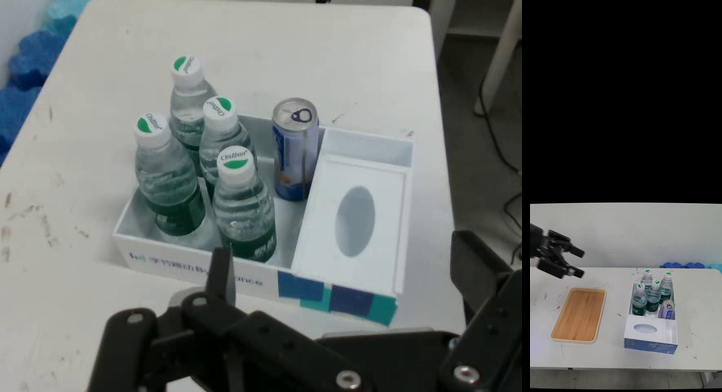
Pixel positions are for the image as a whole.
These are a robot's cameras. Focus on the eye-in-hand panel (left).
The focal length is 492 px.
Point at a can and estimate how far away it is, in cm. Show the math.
Position in the image: (294, 147)
Opposite edges: (275, 151), (318, 148)
Span in the image = √((318 − 275)² + (151 − 148)²) = 43 px
Actual span ≈ 4.8 cm
Depth = focal length × actual span ÷ span in the image = 492 × 4.8 ÷ 43 = 54.9 cm
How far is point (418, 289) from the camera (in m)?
0.55
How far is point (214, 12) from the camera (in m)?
0.85
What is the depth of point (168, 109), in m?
0.72
